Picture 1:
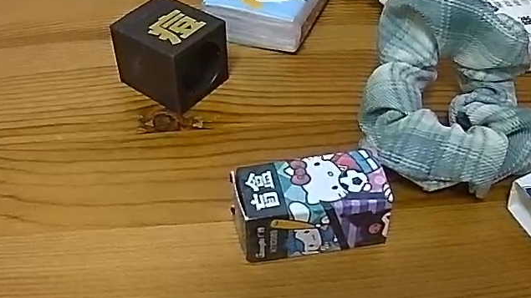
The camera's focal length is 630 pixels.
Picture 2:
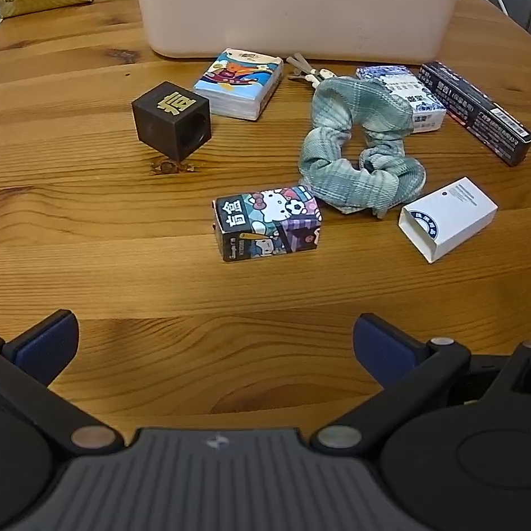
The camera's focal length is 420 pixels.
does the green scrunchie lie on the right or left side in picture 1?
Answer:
Right.
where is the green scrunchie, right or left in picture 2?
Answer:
Right.
